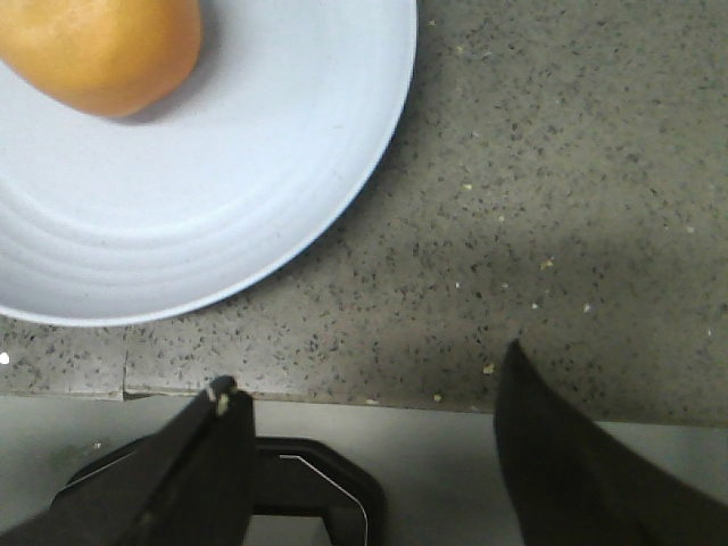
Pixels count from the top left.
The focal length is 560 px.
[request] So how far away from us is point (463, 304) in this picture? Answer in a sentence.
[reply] Its depth is about 8.7 in.
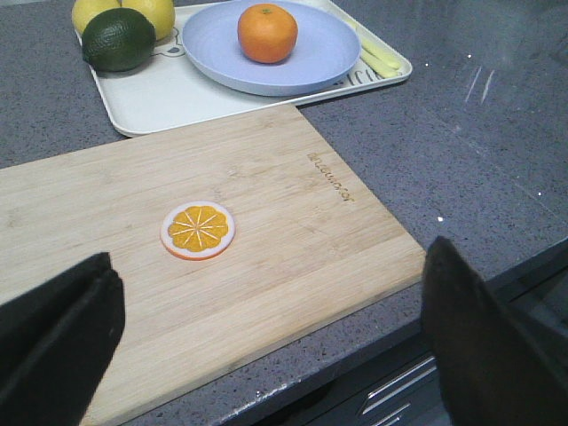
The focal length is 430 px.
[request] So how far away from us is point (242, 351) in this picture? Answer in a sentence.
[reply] Its depth is about 11.1 in.
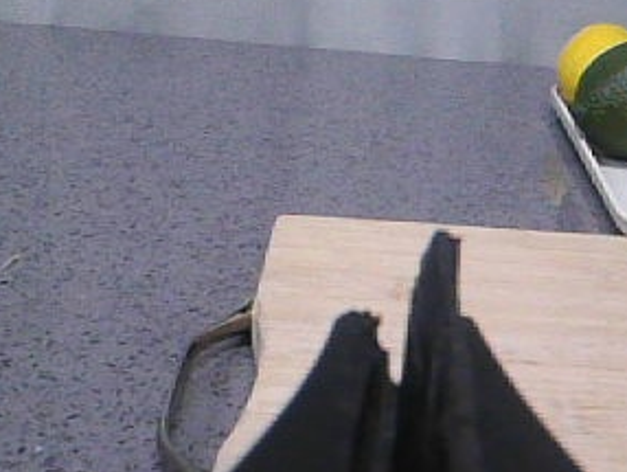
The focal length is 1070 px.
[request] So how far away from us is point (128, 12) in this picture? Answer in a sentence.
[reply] Its depth is about 30.2 in.
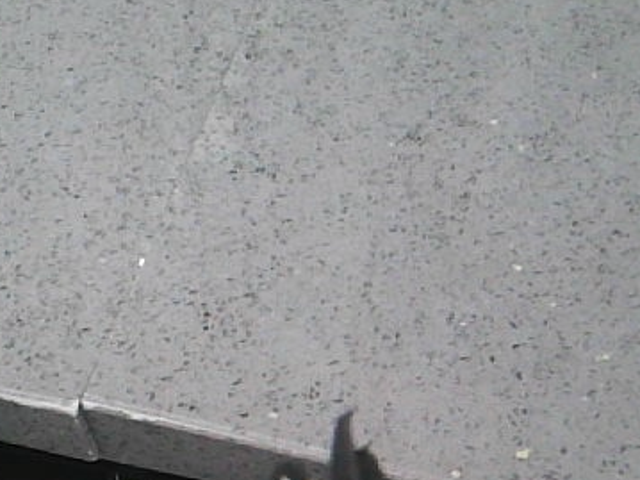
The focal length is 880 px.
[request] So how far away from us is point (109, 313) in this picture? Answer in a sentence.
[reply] Its depth is about 11.7 in.
